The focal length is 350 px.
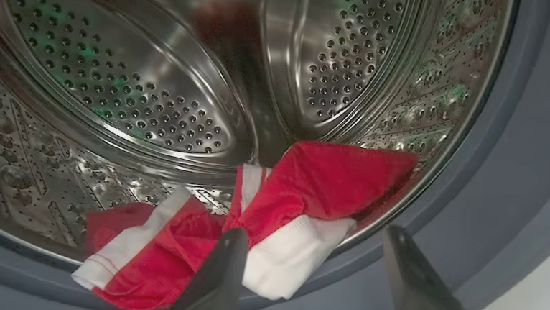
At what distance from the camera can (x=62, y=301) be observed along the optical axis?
0.200m

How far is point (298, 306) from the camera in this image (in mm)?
188

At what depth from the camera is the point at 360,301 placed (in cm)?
17.5

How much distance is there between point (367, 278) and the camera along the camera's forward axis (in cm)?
18.0
